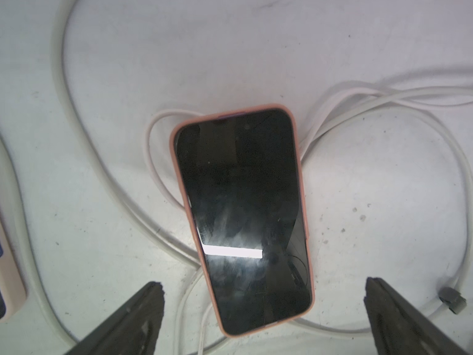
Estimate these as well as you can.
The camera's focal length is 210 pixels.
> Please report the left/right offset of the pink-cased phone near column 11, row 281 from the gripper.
16.0cm left
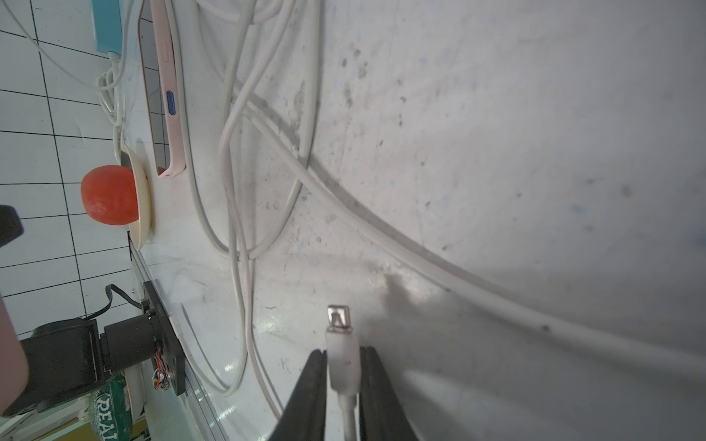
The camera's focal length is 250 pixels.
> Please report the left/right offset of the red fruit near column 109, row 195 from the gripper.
32.6cm left
